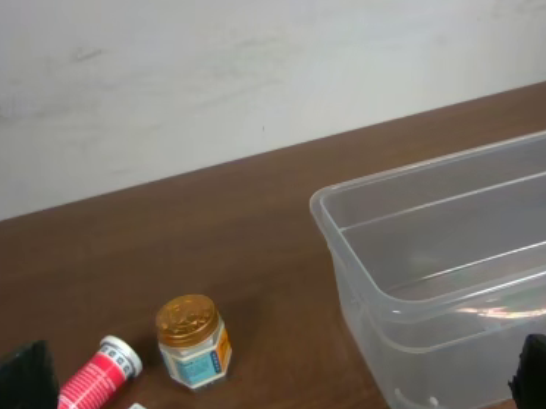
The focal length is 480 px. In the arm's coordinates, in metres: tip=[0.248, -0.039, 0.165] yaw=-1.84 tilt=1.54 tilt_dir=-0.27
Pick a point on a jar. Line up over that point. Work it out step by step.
Jar: pixel (191, 343)
Spot straight below the gripper: below the picture
Offset right in the picture: about -0.080 m
Offset up in the picture: about 0.148 m
Picture right, in the arm's axes = (cos(yaw), sin(yaw)) = (cos(-1.84), sin(-1.84)) = (-0.266, -0.964)
Picture up, in the arm's axes = (-sin(yaw), cos(yaw)) = (0.964, -0.266)
Move = offset right * picture right + offset up * picture up = -0.080 * (-0.266, -0.964) + 0.148 * (0.964, -0.266) = (0.164, 0.038) m
Target = tip + move = (0.248, -0.039) + (0.164, 0.038) = (0.412, -0.001) m
Distance to move = sqrt(0.164^2 + 0.038^2) = 0.168 m
Lined up before the move (within 0.02 m)? 0.168 >= 0.02, so no
